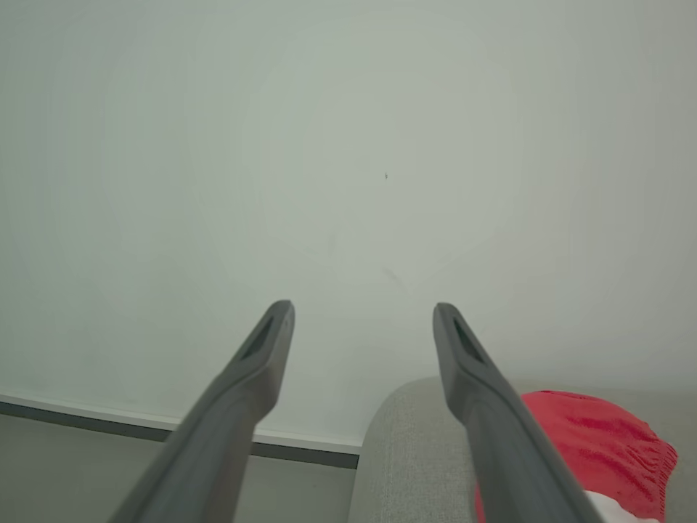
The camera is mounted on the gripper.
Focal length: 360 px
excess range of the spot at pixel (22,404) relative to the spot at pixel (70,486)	14.4cm.
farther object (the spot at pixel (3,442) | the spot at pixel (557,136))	The spot at pixel (3,442).
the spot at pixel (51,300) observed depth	72.5cm.
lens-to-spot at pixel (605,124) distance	47.5cm.
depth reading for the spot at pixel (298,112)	54.7cm.
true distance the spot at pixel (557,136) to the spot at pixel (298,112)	37.5cm.
